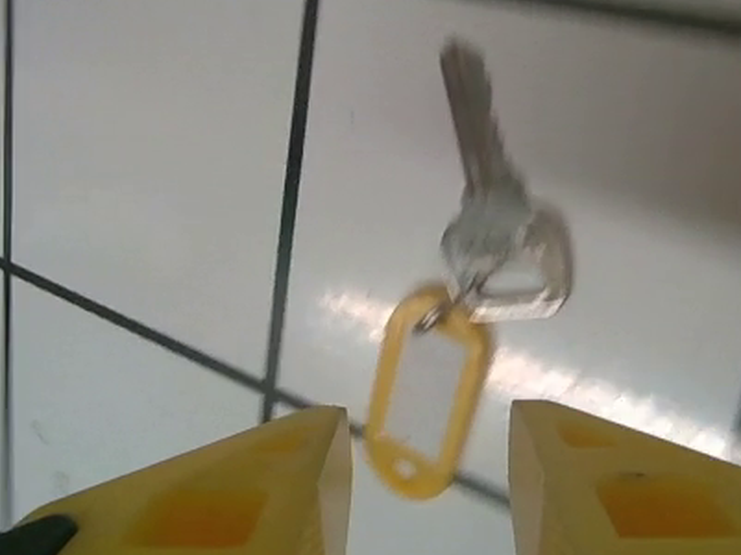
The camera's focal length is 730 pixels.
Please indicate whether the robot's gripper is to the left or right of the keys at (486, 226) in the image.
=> left
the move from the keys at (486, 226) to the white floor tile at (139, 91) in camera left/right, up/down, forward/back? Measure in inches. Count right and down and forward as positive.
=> (-3.2, -1.2, +1.5)
